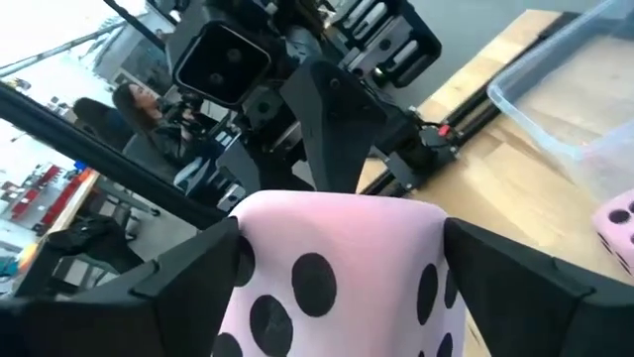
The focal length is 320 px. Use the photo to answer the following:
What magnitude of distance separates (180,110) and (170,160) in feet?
1.235

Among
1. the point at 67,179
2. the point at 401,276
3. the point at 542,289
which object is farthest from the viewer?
the point at 67,179

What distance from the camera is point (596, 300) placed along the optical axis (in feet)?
0.188

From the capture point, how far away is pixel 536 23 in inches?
26.27

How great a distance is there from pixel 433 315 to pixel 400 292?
0.077 ft

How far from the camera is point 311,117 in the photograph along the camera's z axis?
0.180 m

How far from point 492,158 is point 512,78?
0.507 feet

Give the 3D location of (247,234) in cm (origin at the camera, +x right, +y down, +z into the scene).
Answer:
(-2.3, 2.0, 10.9)

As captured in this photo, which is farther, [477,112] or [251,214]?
[477,112]

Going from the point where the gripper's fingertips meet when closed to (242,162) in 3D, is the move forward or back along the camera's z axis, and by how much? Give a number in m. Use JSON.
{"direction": "forward", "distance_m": 0.110}

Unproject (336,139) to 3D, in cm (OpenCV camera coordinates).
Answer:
(1.2, -2.0, 17.8)

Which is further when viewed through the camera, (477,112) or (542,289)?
(477,112)

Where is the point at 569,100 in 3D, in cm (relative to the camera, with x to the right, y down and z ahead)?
(41.8, -12.4, 52.3)

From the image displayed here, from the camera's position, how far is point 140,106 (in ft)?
6.734

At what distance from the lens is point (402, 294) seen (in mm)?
89

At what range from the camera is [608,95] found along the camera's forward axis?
0.484m

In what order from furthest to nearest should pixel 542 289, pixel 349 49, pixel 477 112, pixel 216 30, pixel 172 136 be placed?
1. pixel 172 136
2. pixel 477 112
3. pixel 349 49
4. pixel 216 30
5. pixel 542 289

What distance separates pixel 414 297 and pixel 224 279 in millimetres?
55

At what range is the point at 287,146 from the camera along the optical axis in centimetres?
22.1

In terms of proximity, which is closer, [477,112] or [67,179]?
[477,112]

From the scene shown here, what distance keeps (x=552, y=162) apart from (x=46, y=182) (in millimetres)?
5420

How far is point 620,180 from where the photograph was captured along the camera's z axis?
0.393 metres

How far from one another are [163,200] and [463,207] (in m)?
0.507

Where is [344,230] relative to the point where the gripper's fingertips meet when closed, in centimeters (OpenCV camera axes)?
(-0.2, -0.3, -1.5)

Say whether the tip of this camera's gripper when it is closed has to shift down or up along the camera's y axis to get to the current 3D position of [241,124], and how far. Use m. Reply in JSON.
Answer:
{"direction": "up", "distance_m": 0.053}

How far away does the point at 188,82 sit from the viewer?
0.188m

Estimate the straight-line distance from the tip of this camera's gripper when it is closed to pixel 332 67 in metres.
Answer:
0.115
